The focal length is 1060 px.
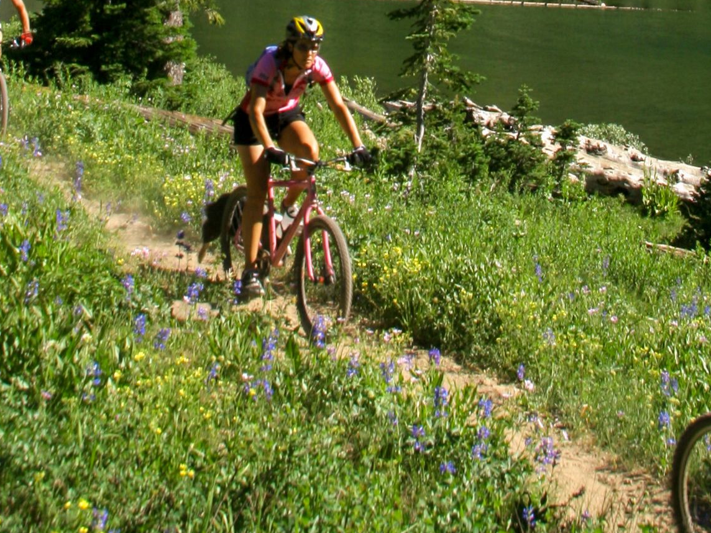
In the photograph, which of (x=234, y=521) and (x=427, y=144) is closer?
(x=234, y=521)

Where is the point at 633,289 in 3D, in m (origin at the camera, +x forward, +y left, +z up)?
(9.88, -2.59, -0.21)

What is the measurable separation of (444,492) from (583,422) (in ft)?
6.58

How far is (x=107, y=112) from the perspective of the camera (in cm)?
1380

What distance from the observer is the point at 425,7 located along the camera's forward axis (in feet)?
54.6

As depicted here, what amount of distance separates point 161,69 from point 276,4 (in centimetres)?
3015

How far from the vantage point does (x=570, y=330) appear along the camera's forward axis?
7.61 m

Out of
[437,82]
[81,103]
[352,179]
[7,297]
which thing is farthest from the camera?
[437,82]

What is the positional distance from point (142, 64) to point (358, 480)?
1357 centimetres

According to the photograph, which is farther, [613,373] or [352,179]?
[352,179]

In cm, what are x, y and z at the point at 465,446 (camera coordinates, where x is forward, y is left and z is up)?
(516, -53, -86)

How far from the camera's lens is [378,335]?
7.69 m

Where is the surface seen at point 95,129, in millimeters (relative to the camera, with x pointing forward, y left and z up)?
(12272, 3001, 1586)

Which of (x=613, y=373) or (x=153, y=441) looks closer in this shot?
(x=153, y=441)

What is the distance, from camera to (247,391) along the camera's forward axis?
17.8 feet

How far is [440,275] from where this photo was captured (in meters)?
8.00

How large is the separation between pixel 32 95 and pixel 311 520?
10742 millimetres

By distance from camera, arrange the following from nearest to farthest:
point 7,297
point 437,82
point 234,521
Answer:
point 234,521, point 7,297, point 437,82

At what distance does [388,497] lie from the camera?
4.52 m

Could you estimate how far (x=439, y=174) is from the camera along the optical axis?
519 inches

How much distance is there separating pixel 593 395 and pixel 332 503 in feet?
9.36

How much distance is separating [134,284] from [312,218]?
4.74 ft

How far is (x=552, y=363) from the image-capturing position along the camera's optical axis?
7.05m
